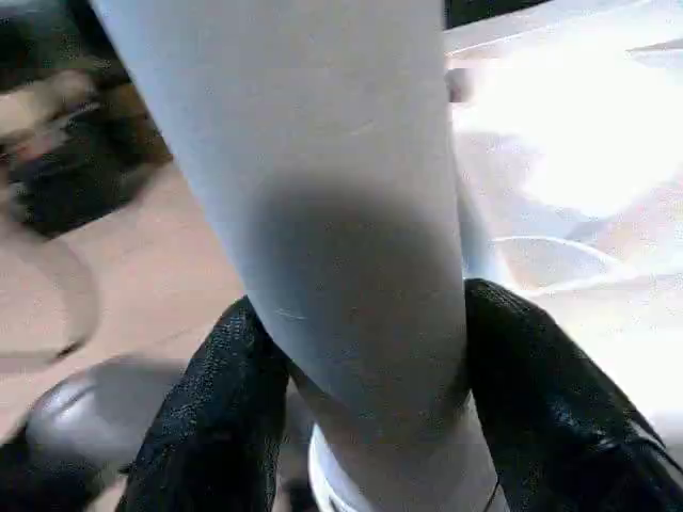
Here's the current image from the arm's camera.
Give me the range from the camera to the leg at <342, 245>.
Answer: Depth: 6.2 cm.
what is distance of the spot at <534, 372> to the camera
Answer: It's 7.0 cm away.
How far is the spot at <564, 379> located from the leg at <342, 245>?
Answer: My estimate is 4.1 cm.
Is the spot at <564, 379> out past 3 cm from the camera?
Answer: Yes
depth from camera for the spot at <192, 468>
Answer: I'd estimate 6.1 cm.
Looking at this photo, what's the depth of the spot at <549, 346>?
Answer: Around 7.2 cm.
